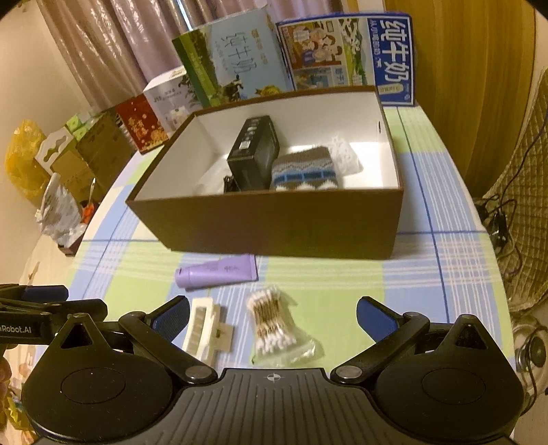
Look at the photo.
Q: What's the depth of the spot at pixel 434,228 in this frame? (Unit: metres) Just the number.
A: 0.300
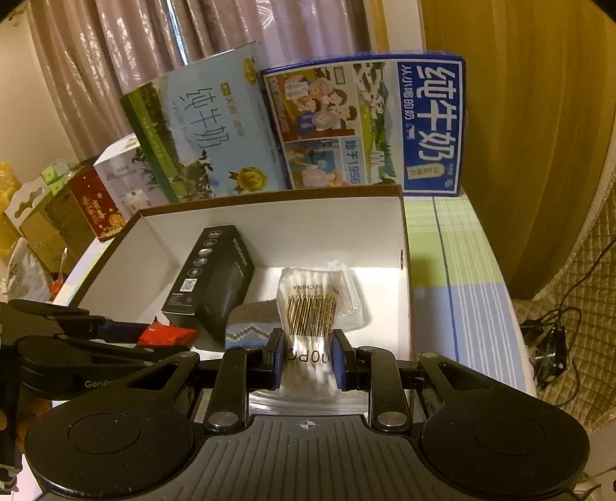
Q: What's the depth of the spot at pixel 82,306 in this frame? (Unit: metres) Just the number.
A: 0.258
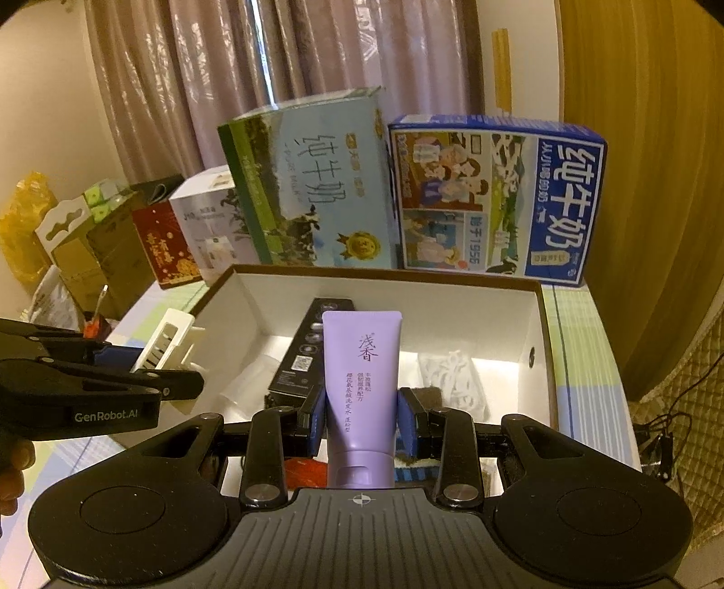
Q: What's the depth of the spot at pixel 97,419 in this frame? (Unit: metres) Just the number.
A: 0.102
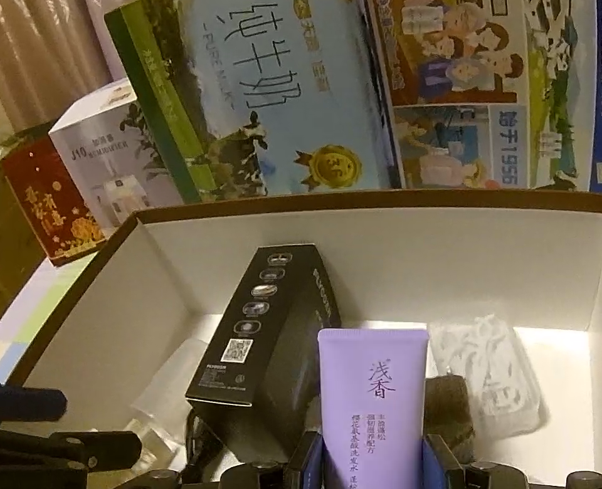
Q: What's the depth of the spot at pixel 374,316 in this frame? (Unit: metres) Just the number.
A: 0.345
